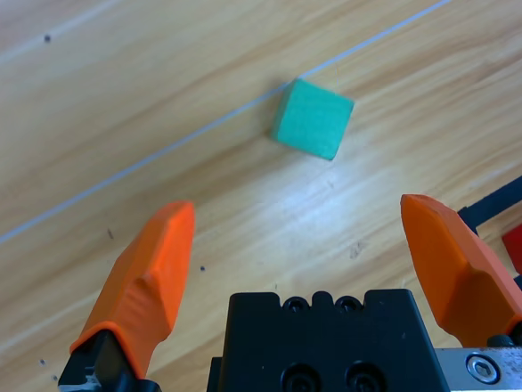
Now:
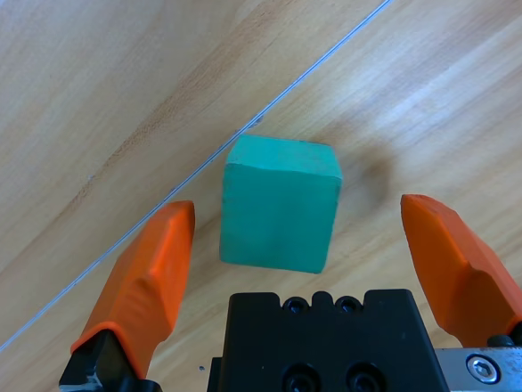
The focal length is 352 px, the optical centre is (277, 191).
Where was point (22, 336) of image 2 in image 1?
[56, 214]
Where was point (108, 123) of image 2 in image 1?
[205, 58]
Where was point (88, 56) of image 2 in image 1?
[209, 15]
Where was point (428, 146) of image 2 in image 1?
[389, 121]
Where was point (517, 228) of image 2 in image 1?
[432, 187]
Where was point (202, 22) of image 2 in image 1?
[283, 17]
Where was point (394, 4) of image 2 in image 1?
[382, 38]
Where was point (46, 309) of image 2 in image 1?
[91, 191]
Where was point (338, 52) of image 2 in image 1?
[351, 54]
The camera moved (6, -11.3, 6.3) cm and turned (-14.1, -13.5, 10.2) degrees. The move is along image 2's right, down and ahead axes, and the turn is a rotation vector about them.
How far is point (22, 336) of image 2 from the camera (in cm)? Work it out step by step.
Match in image 1: (56, 214)
Lens distortion: small
With the camera's turn undone = (56, 214) rotated by (14.1, 13.5, -10.2) degrees = (157, 157)
Parallax in y = 157 - 336 = -179 px
Pixels from centre = 157 - 191 = -34 px
Depth = (focal length * move down - pixels from centre * move ahead) / parallax = (352 * (-11.3) - (-34) * 6.3) / (-179) = (-3977.6 - (-214.2)) / (-179) = -3763.4 / (-179) = 21.0 cm
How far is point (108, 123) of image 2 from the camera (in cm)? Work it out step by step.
Match in image 1: (205, 58)
Lens distortion: small
With the camera's turn undone = (205, 58) rotated by (14.1, 13.5, -10.2) degrees = (252, -38)
Parallax in y = -38 - 123 = -161 px
Pixels from centre = -38 - 191 = -229 px
Depth = (focal length * move down - pixels from centre * move ahead) / parallax = (352 * (-11.3) - (-229) * 6.3) / (-161) = (-3977.6 - (-1442.7)) / (-161) = -2534.9 / (-161) = 15.7 cm
